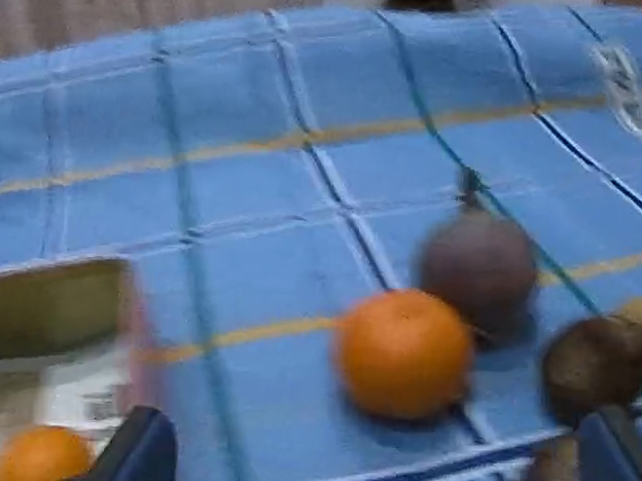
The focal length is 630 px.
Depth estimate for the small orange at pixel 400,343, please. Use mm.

199

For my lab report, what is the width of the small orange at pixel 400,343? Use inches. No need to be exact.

2

